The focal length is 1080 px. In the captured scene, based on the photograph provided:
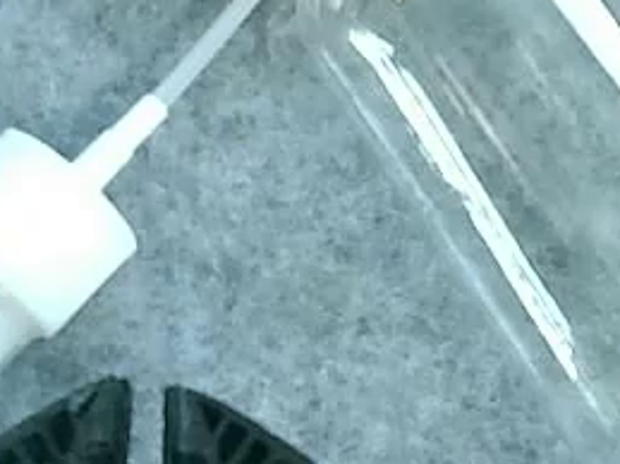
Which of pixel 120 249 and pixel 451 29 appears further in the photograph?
pixel 451 29

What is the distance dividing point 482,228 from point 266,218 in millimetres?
33

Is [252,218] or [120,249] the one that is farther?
[252,218]

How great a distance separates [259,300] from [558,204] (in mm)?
50

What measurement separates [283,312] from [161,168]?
0.086 feet

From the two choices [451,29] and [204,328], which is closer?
[204,328]

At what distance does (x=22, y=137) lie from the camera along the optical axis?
0.428 ft

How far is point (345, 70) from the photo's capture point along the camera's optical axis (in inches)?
6.32

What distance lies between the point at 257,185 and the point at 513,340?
0.144 ft

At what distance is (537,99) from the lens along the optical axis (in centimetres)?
17.0

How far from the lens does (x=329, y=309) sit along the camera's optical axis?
152 mm

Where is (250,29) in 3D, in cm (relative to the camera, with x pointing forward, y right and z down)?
(15.7, -0.9, -3.0)

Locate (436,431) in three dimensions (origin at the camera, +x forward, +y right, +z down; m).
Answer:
(0.154, 0.018, 0.028)

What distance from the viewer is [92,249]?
5.00 inches

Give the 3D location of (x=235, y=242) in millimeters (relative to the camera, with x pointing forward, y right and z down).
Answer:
(150, -10, 2)

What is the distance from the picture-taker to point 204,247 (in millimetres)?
148

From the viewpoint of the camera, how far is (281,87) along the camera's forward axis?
15.7 cm

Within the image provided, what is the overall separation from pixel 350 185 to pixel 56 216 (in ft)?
0.16

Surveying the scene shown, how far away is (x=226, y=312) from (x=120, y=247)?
0.02 m

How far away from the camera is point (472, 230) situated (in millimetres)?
162

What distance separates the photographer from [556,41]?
0.17 metres
